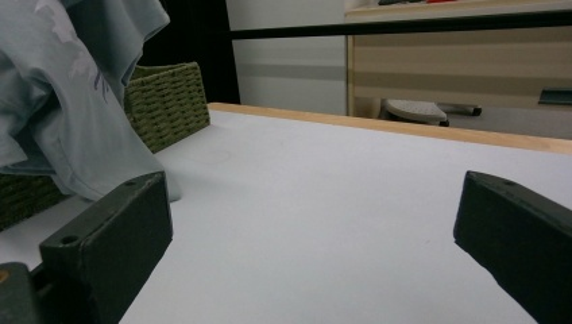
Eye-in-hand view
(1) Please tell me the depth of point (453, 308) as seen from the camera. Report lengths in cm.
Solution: 20.2 cm
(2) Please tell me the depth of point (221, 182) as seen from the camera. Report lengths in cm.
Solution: 38.2 cm
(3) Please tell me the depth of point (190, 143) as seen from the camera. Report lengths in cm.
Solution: 50.6 cm
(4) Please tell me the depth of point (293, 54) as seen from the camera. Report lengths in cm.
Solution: 164.7 cm
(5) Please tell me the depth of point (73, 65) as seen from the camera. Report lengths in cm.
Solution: 27.6 cm
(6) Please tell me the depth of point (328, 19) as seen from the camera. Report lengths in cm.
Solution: 145.8 cm
